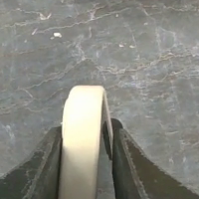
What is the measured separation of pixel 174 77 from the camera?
37.3 cm

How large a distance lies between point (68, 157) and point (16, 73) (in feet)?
0.875

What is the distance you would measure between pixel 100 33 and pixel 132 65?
4.6 centimetres

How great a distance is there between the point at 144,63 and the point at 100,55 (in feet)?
0.145

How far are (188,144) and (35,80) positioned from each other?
0.155 metres

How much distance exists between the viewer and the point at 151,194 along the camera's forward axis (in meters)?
0.086

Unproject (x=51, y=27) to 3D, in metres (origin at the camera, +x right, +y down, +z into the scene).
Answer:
(-0.048, -0.072, 0.387)

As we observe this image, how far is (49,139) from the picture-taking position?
0.427ft

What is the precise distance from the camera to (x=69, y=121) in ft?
0.417

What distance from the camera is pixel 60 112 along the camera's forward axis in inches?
14.35

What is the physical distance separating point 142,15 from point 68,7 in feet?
0.249

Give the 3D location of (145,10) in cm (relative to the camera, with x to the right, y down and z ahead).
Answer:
(4.7, -9.0, 39.1)

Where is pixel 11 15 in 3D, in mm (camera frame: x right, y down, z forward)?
(-89, -86, 390)

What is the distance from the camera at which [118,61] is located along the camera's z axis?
1.238 ft

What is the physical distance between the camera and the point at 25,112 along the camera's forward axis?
365mm

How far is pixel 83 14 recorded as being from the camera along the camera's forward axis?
1.279 feet

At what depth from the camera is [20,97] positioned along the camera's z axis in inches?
14.52
